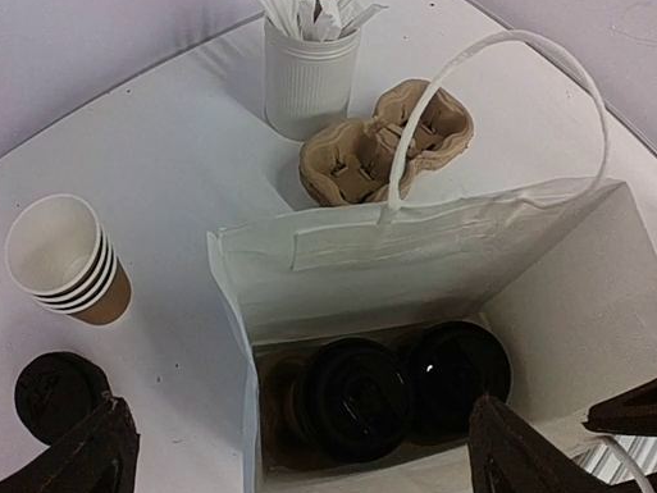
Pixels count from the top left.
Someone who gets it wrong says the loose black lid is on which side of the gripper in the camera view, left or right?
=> right
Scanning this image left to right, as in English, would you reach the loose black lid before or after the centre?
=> before
